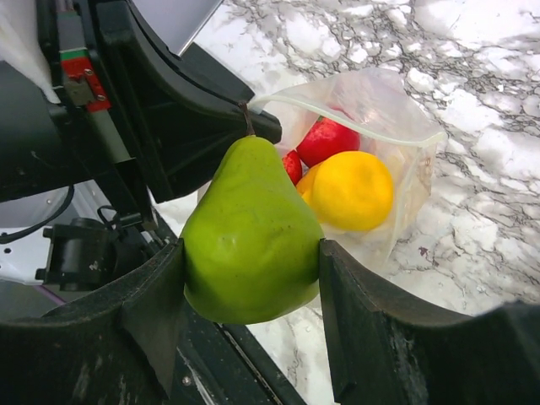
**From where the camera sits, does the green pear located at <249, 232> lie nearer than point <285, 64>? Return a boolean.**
true

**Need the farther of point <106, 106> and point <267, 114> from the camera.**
point <267, 114>

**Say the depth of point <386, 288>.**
88 mm

